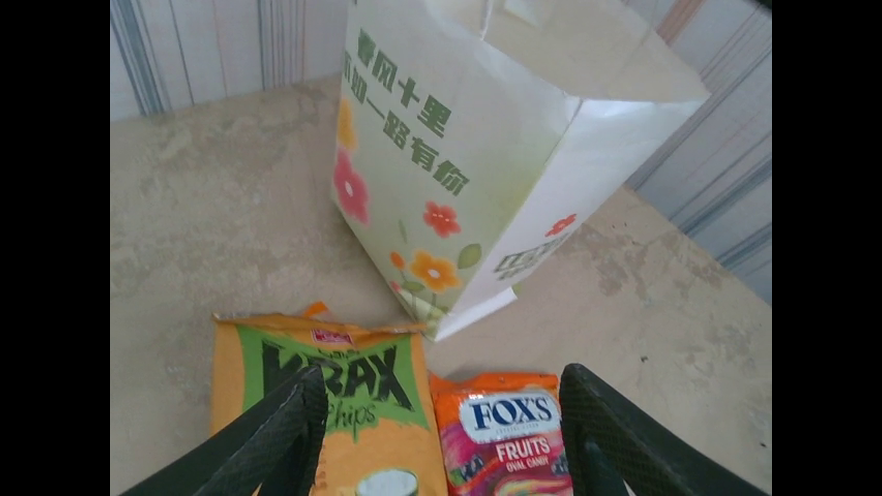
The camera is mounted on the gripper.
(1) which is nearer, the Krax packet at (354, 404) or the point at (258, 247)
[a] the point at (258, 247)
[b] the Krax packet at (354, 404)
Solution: [b] the Krax packet at (354, 404)
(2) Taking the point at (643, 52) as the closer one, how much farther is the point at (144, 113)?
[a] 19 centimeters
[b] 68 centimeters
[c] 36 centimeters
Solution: [a] 19 centimeters
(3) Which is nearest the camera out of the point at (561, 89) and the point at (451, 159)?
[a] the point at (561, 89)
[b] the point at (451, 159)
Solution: [a] the point at (561, 89)
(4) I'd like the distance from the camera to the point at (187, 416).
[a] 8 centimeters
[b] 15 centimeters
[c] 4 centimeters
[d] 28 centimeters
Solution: [d] 28 centimeters
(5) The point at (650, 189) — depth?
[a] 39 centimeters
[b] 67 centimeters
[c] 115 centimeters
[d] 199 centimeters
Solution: [b] 67 centimeters
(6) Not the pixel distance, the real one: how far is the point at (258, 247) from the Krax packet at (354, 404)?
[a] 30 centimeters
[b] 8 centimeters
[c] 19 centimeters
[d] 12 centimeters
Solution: [c] 19 centimeters
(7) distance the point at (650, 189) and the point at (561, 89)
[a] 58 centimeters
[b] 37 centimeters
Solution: [a] 58 centimeters
